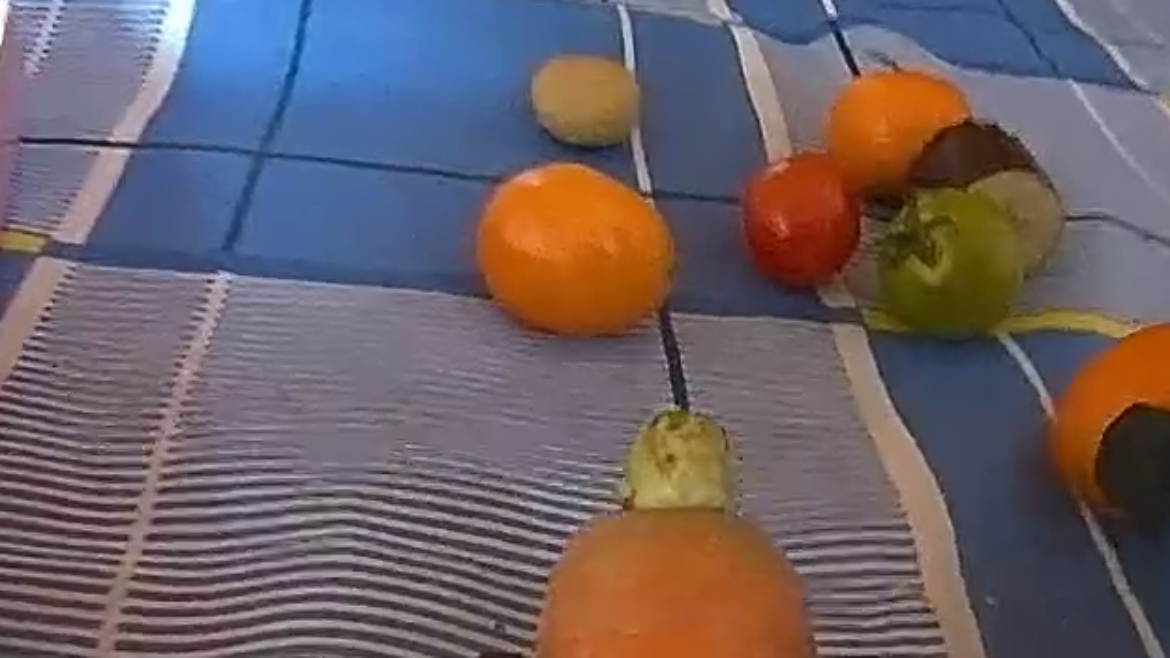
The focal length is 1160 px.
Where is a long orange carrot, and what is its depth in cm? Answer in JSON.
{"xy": [677, 655], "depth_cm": 10.9}
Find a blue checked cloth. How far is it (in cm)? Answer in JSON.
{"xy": [270, 478], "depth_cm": 18.4}
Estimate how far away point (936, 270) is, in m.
0.243
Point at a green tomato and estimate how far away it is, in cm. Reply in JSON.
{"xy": [947, 257], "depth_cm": 24.3}
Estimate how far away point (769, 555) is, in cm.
12.1
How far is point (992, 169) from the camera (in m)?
0.266
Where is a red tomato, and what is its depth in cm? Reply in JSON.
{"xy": [801, 216], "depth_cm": 25.4}
